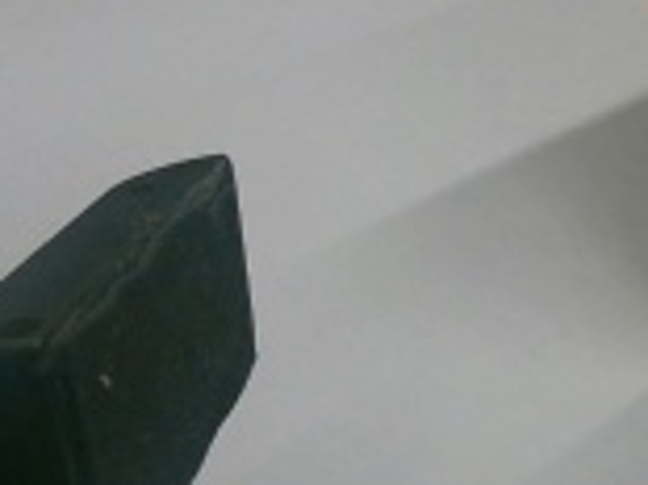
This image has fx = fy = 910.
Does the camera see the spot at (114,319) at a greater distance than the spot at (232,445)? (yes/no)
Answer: No.
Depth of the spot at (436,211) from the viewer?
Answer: Approx. 26.9 centimeters.
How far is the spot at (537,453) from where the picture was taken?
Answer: Approx. 19.9 centimeters.
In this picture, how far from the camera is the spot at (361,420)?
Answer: Approx. 21.0 centimeters.
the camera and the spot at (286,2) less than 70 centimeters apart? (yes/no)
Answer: Yes.
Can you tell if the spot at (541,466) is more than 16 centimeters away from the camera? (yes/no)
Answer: Yes.
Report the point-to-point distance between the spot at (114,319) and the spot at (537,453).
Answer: Approx. 14.1 centimeters.
